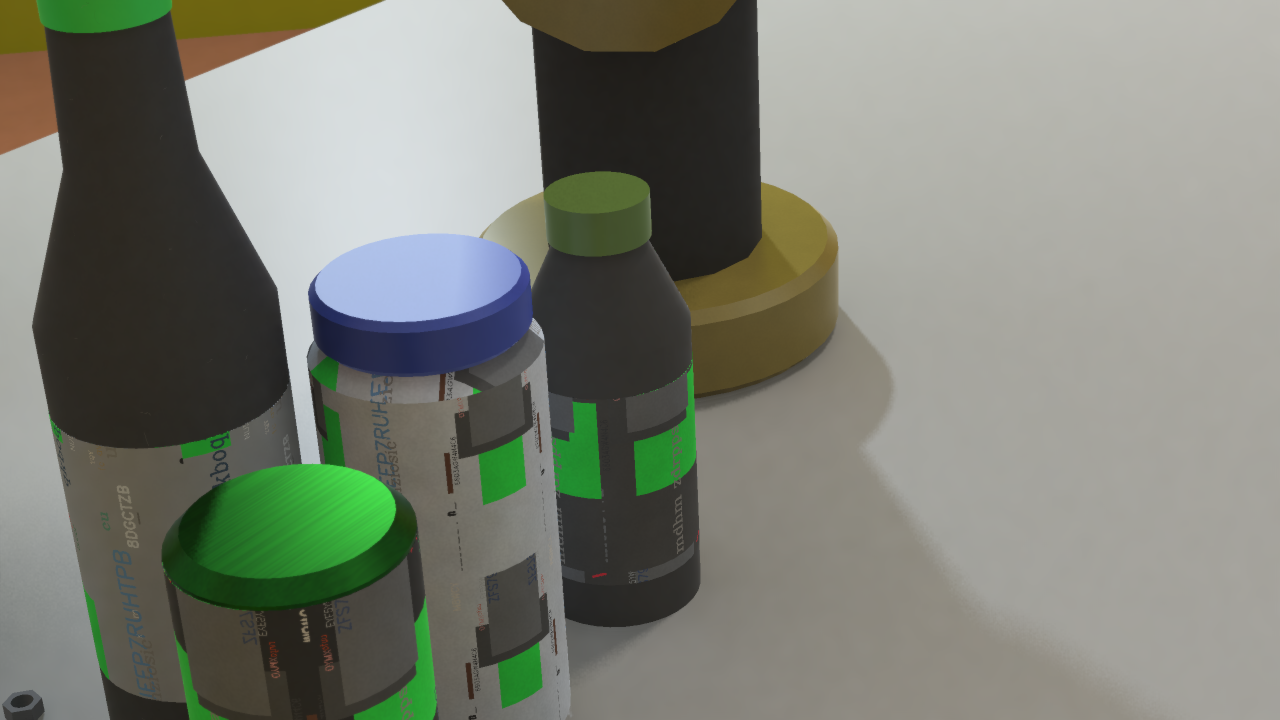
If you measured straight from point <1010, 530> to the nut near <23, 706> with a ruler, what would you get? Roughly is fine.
30 centimeters
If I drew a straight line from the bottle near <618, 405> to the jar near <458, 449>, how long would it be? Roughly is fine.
9 centimeters
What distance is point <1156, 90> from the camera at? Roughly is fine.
101 centimeters
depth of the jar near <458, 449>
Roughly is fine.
52 centimeters
